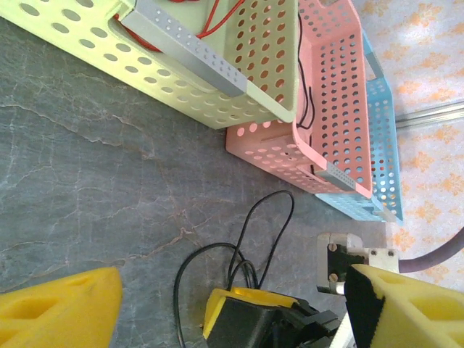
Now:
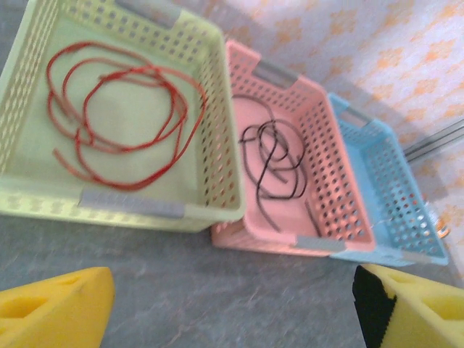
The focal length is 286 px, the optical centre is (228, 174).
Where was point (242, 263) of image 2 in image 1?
[247, 178]
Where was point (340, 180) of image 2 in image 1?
[352, 122]
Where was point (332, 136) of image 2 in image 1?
[355, 76]
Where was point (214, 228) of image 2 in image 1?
[234, 129]
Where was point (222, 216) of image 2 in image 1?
[278, 112]
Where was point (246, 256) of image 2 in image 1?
[252, 172]
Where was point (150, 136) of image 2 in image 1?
out of view
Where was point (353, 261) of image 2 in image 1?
[331, 205]
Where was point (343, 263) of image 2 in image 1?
[322, 205]
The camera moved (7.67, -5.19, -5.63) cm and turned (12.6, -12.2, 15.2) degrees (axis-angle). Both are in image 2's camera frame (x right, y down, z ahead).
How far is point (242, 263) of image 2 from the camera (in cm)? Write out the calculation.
In image 1: (247, 178)
Lens distortion: small
Corrected for the turn = (247, 178) rotated by (-12.6, 12.2, -15.2) degrees = (320, 229)
Disparity in x = 320 - 242 = 78 px
Pixels from centre = 320 - 228 = 92 px
Depth = (focal length · move right - pixels from centre · move ahead) / disparity = (286 · 7.67 - 92 · (-5.63)) / 78 = (2193.62 - (-517.96)) / 78 = 2711.58 / 78 = 34.8 cm
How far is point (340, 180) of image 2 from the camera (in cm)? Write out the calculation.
In image 1: (352, 122)
Lens distortion: small
Corrected for the turn = (352, 122) rotated by (-12.6, 12.2, -15.2) degrees = (415, 141)
Disparity in x = 415 - 340 = 75 px
Pixels from centre = 415 - 228 = 187 px
Depth = (focal length · move right - pixels from centre · move ahead) / disparity = (286 · 7.67 - 187 · (-5.63)) / 75 = (2193.62 - (-1052.81)) / 75 = 3246.43 / 75 = 43.3 cm
